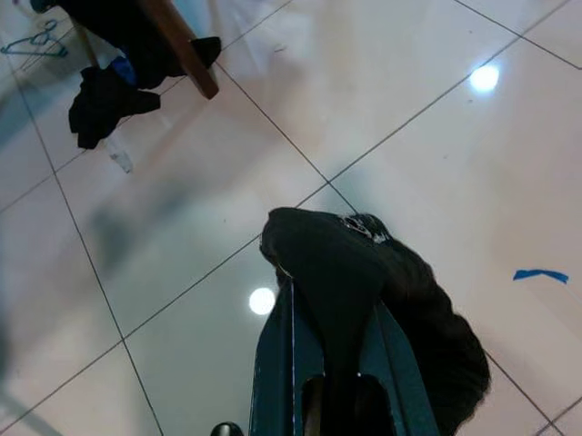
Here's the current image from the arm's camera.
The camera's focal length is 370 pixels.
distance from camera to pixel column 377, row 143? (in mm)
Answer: Depth: 829mm.
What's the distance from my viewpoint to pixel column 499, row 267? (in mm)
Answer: I'd say 655mm.
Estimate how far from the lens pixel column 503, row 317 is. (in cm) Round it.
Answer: It's 62cm away.
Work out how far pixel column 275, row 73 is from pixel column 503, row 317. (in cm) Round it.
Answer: 77cm or so.
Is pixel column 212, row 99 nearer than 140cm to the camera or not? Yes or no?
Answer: Yes
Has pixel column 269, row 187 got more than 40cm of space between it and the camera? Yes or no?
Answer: Yes
